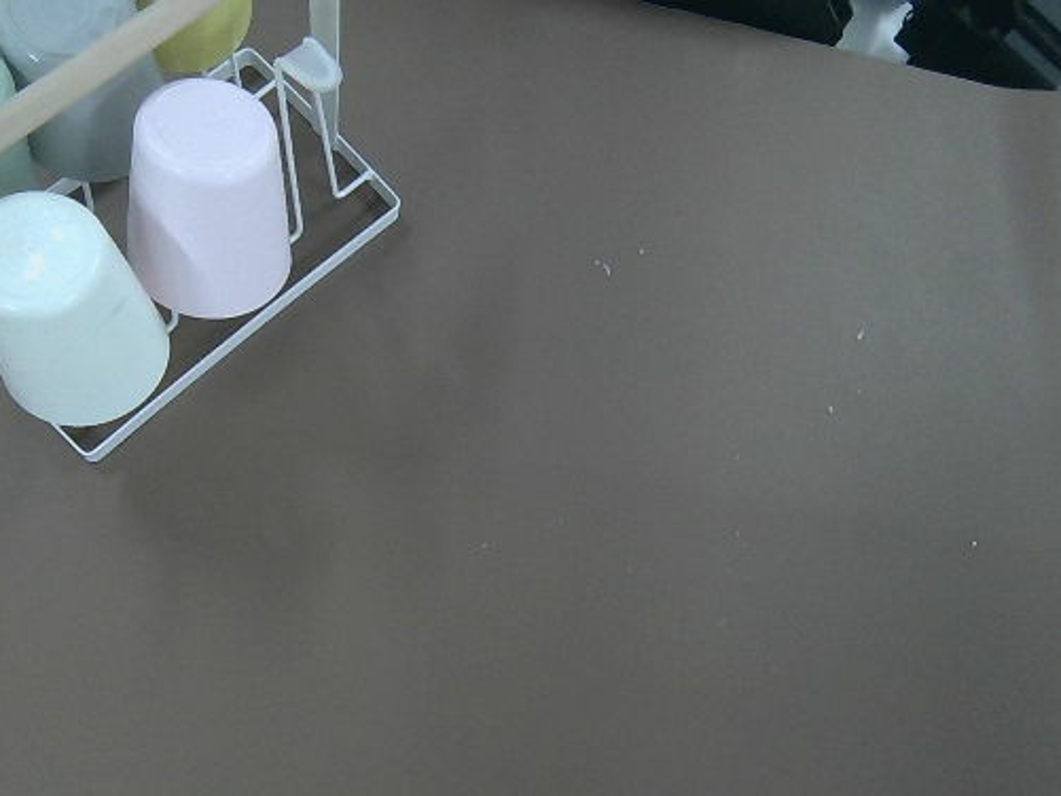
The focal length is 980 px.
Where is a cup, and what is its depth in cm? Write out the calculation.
Pixel: (70, 327)
Edge pixels: (6, 197), (116, 417)
Size in the image = sqrt((116 - 6)**2 + (417 - 197)**2) = 246 px
Actual size ~ 10.3 cm
Depth = focal length * actual size / size in the image = 980 * 10.3 / 246 = 41.0 cm
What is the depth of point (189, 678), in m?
0.51
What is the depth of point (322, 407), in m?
0.55
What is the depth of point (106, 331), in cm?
40.4
